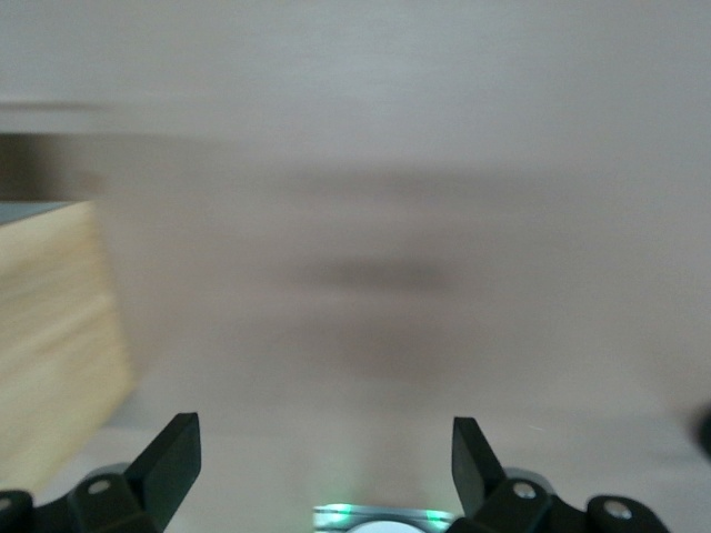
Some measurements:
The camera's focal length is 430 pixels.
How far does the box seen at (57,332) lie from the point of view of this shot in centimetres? 43.2
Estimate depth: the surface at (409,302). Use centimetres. 49.9
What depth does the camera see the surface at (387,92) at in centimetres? 41.8
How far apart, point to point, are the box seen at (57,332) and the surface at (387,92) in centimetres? 40.9
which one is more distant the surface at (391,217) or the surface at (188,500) surface at (188,500)
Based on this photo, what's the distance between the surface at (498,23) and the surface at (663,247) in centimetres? 28.7
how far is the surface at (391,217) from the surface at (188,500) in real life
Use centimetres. 53.7
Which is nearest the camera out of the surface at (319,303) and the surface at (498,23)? surface at (498,23)
